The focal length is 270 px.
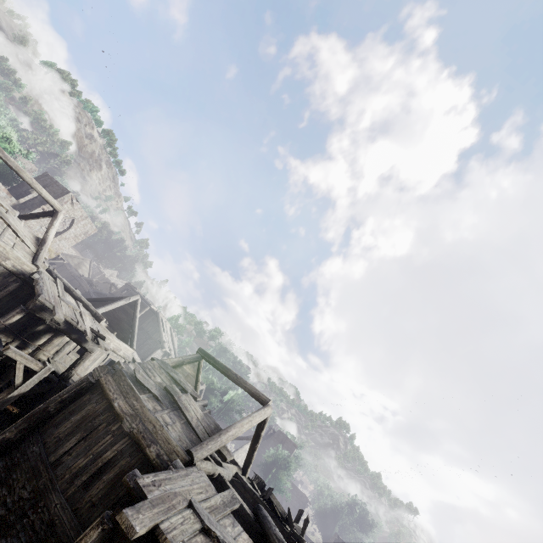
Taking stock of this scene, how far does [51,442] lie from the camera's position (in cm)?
866

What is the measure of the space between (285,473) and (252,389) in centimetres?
3268

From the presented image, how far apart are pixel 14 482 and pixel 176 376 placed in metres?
5.30

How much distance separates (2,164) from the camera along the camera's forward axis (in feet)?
97.9

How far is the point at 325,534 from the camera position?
4653 centimetres

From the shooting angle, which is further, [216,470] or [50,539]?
[216,470]

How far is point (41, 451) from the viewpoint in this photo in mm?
8453

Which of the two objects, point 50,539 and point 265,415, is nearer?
point 50,539

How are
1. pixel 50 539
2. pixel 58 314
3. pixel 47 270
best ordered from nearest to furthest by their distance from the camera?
pixel 50 539, pixel 58 314, pixel 47 270

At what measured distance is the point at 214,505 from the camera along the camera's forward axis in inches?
266

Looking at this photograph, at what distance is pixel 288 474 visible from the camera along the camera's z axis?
36.8m

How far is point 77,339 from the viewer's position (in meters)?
14.7

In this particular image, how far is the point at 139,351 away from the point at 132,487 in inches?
1399

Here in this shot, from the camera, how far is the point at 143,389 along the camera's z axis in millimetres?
9938

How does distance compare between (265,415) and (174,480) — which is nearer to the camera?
(174,480)

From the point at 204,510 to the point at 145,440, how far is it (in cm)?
313

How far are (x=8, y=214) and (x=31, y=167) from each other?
4426 cm

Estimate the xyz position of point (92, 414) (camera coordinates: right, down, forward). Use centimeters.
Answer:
(-604, 481, 913)

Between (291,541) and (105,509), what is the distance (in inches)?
318

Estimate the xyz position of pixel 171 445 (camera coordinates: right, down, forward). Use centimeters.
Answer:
(-304, 530, 829)

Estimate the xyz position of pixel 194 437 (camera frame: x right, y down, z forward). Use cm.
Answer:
(-259, 558, 914)

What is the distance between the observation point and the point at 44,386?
553 inches

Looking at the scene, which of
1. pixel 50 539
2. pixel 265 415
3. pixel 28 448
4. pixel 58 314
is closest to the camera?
pixel 50 539
